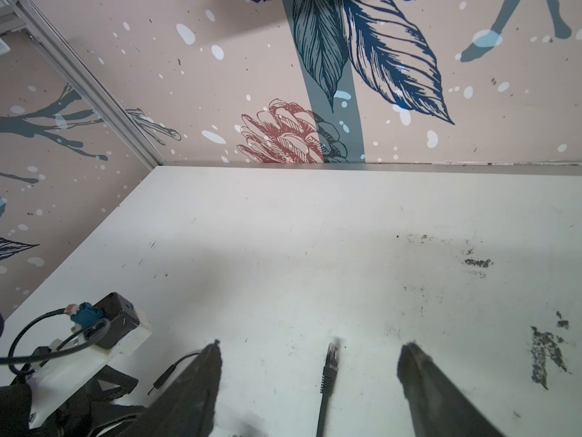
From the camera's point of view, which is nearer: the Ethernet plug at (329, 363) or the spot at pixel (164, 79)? Ethernet plug at (329, 363)
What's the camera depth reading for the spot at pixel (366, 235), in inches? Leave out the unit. 13.4
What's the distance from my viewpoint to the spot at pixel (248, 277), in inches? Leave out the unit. 14.6
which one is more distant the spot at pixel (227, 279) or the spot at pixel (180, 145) spot at pixel (180, 145)
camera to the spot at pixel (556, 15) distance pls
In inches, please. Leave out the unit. 9.0
